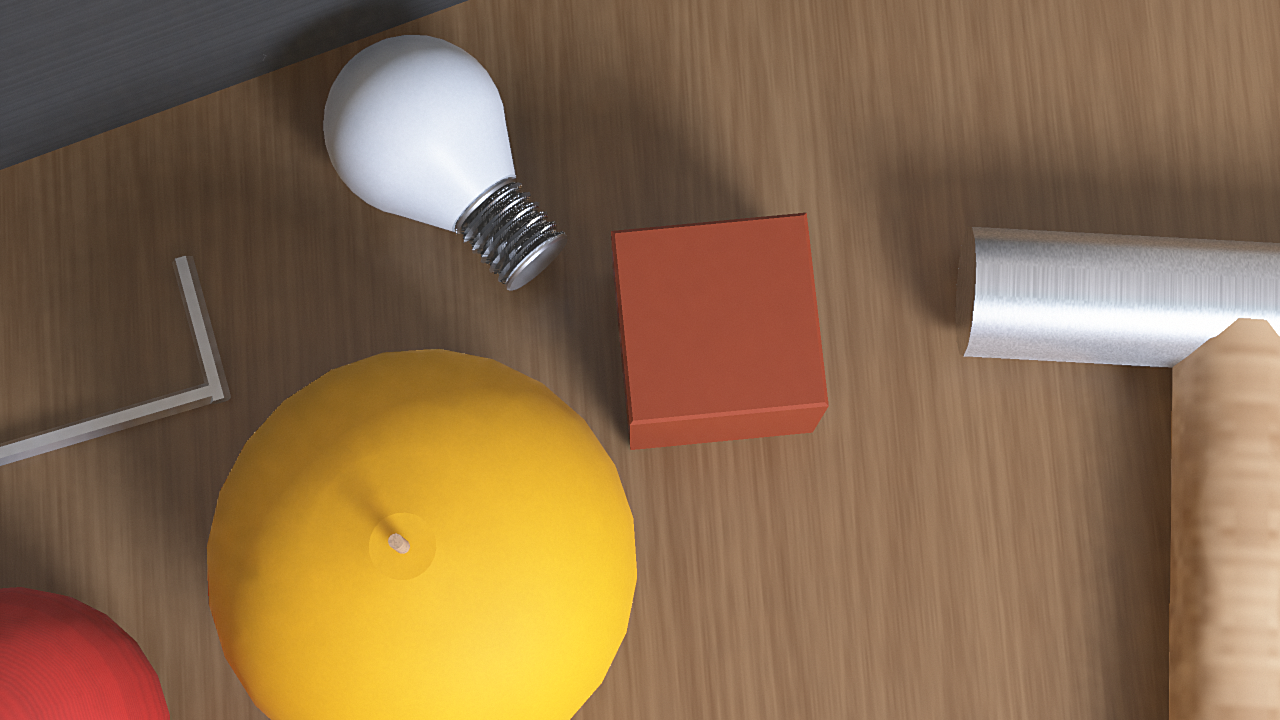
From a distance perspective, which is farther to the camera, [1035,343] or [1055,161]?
[1055,161]

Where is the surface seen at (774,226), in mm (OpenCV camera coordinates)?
(26, -26, 401)

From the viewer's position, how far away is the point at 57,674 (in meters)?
0.38

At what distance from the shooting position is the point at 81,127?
0.44 meters

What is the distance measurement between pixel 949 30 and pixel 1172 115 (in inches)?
2.01

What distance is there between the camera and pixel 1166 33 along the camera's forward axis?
44.8 centimetres

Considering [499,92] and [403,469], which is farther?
[499,92]

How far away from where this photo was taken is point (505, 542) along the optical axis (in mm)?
358

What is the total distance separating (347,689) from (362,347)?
0.10 m

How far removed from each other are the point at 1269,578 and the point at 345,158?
0.20 m

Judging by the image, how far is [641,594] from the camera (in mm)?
427

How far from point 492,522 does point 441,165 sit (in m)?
0.09

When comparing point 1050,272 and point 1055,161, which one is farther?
point 1055,161

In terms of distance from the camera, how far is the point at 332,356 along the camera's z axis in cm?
43.6

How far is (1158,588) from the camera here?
428 mm

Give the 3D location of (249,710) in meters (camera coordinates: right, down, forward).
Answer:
(-0.079, 0.071, 0.423)

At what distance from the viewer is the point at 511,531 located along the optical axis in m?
0.36
